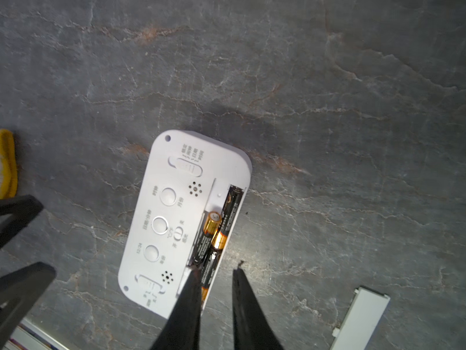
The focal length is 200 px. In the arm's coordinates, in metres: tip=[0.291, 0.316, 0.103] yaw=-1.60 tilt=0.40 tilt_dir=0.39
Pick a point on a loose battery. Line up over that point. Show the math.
Loose battery: at (208, 235)
Spot straight below the gripper: (226, 238)
Gap right in the picture ≈ -0.013 m
Gap up in the picture ≈ 0.003 m
Picture right, in the arm's axes = (cos(yaw), sin(yaw)) = (cos(-1.60), sin(-1.60)) = (-0.029, -1.000)
Picture up, in the arm's axes = (-sin(yaw), cos(yaw)) = (1.000, -0.029)
Move = gap right * picture right + gap up * picture up = -0.013 * (-0.029, -1.000) + 0.003 * (1.000, -0.029) = (0.003, 0.013) m
New position = tip + move = (0.291, 0.316) + (0.003, 0.013) = (0.294, 0.329) m
Length of the move = sqrt(0.003^2 + 0.013^2) = 0.013 m
Lined up to begin with (within 0.02 m)? 0.013 < 0.02, so yes
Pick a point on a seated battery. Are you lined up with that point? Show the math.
Seated battery: at (232, 203)
Spot straight below the gripper: (226, 238)
Gap right in the picture ≈ 0.003 m
Gap up in the picture ≈ 0.025 m
Picture right, in the arm's axes = (cos(yaw), sin(yaw)) = (cos(-1.60), sin(-1.60)) = (-0.029, -1.000)
Picture up, in the arm's axes = (-sin(yaw), cos(yaw)) = (1.000, -0.029)
Move = gap right * picture right + gap up * picture up = 0.003 * (-0.029, -1.000) + 0.025 * (1.000, -0.029) = (0.025, -0.004) m
New position = tip + move = (0.291, 0.316) + (0.025, -0.004) = (0.316, 0.312) m
Length of the move = sqrt(0.025^2 + (-0.004)^2) = 0.025 m
Lined up (within 0.02 m)? 0.025 >= 0.02, so no
